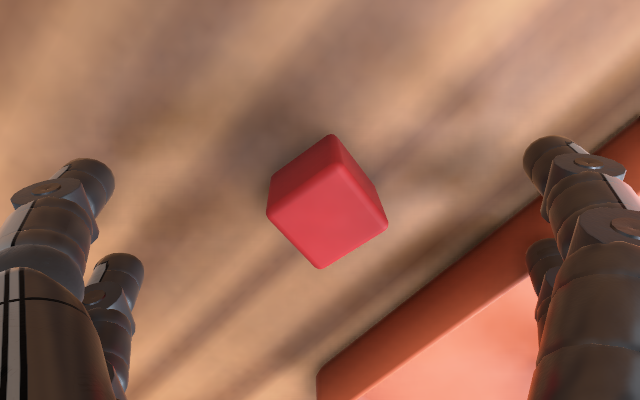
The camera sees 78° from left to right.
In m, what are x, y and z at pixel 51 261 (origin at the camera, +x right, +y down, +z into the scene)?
(-0.052, 0.012, 0.076)

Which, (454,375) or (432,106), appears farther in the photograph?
(454,375)

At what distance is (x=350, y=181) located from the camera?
0.412ft

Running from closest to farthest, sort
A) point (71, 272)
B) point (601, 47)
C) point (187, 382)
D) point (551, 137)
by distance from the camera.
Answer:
point (71, 272) < point (551, 137) < point (601, 47) < point (187, 382)

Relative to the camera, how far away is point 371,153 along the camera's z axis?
155mm

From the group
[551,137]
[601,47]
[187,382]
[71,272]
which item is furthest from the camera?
[187,382]

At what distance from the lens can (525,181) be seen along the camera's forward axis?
165 millimetres

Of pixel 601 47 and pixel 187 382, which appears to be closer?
pixel 601 47

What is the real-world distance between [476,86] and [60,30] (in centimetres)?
14.5

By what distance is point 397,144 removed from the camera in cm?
15.4

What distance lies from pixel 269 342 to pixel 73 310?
149mm

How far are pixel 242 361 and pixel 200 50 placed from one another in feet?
0.511

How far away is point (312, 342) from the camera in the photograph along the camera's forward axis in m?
0.204

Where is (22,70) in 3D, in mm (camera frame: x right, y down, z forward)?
(-102, -45, 135)

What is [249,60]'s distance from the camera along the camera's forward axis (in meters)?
0.137

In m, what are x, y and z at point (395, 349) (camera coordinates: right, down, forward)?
(0.034, 0.067, 0.175)

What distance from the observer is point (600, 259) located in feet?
0.215

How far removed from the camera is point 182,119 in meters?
0.145

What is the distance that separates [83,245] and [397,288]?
0.455 feet

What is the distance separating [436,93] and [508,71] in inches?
1.05

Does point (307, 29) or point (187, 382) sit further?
point (187, 382)

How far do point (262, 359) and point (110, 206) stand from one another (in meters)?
0.110

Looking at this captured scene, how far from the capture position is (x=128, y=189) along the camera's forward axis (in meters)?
0.158
